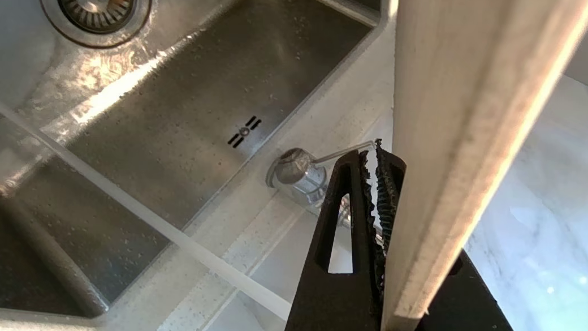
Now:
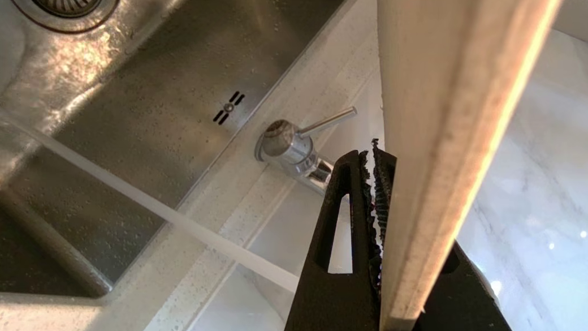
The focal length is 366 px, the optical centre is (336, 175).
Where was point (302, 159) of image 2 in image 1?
[315, 189]
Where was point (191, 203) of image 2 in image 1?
[198, 225]
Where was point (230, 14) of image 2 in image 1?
[254, 41]
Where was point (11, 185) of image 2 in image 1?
[17, 193]
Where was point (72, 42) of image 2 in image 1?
[96, 56]
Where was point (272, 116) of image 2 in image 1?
[287, 143]
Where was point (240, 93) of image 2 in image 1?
[257, 118]
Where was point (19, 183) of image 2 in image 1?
[26, 192]
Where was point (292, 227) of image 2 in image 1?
[297, 256]
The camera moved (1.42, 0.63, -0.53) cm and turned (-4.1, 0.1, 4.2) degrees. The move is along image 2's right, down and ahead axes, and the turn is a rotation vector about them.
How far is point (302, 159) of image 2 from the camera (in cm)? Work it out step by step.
Same point in image 1: (315, 189)
Lens distortion: small
Corrected for the turn = (315, 189) rotated by (4.1, -0.1, -4.2) degrees = (314, 164)
Disparity in x = 314 − 302 = 12 px
Pixels from centre = 314 − 336 = -22 px
Depth = (focal length × move right − pixels from centre × move ahead) / disparity = (366 × 1.42 − (-22) × (-0.53)) / 12 = (519.72 − 11.66) / 12 = 508.06 / 12 = 42.3 cm
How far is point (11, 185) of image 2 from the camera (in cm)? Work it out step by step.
Same point in image 1: (17, 193)
Lens distortion: small
Corrected for the turn = (17, 193) rotated by (4.1, -0.1, -4.2) degrees = (18, 190)
Disparity in x = 18 − 11 = 7 px, too small to triangulate
Depth ≈ 42.8 cm
